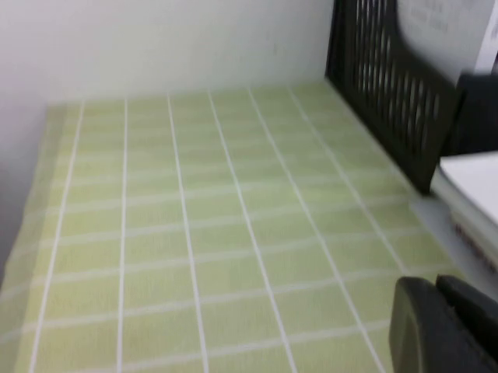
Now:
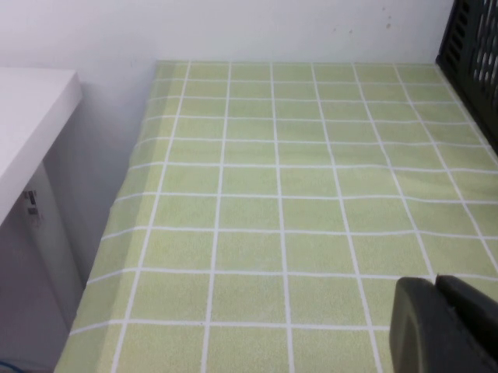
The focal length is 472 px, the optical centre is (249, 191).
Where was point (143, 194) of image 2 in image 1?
[39, 247]
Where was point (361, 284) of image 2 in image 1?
[273, 298]
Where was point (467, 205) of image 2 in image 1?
[365, 206]
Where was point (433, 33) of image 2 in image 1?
[316, 50]
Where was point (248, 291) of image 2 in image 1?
[160, 328]
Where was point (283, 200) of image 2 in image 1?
[190, 229]
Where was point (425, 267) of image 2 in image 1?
[331, 272]
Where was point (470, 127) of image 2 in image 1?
[360, 133]
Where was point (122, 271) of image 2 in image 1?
[21, 331]
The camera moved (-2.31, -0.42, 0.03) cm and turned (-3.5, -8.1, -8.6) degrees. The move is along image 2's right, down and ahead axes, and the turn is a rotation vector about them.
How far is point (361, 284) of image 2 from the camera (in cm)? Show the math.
Same point in image 1: (273, 298)
Lens distortion: small
With the camera's turn undone = (273, 298) rotated by (3.5, 8.1, 8.6) degrees = (326, 277)
Parallax in x = 326 - 361 = -35 px
Pixels from centre = 326 - 249 = 77 px
Depth = (focal length · move right - pixels from centre · move ahead) / parallax = (472 · (-2.31) - 77 · 0.03) / (-35) = (-1090.32 - 2.31) / (-35) = -1092.63 / (-35) = 31.2 cm
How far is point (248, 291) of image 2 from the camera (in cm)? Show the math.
Same point in image 1: (160, 328)
Lens distortion: small
With the camera's turn undone = (160, 328) rotated by (3.5, 8.1, 8.6) degrees = (212, 286)
Parallax in x = 212 - 248 = -36 px
Pixels from centre = 212 - 249 = -37 px
Depth = (focal length · move right - pixels from centre · move ahead) / parallax = (472 · (-2.31) - (-37) · 0.03) / (-36) = (-1090.32 - (-1.11)) / (-36) = -1089.21 / (-36) = 30.3 cm
